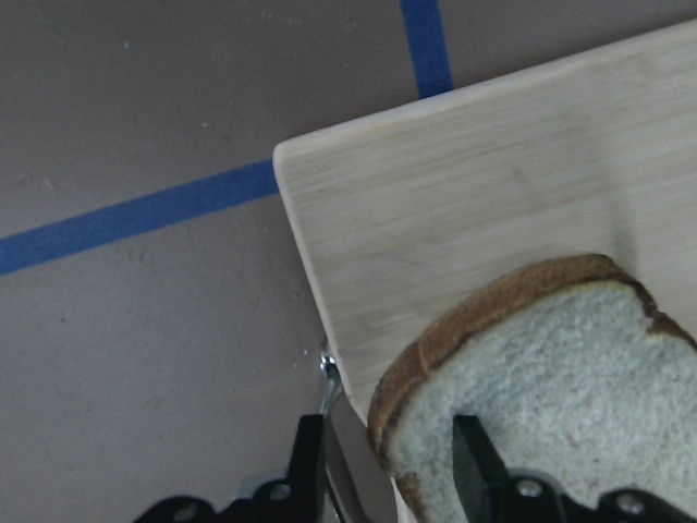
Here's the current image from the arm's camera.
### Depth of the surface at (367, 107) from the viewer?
140 mm

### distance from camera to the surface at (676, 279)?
155 mm

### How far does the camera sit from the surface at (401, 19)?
133 mm

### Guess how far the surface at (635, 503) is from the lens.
101 mm

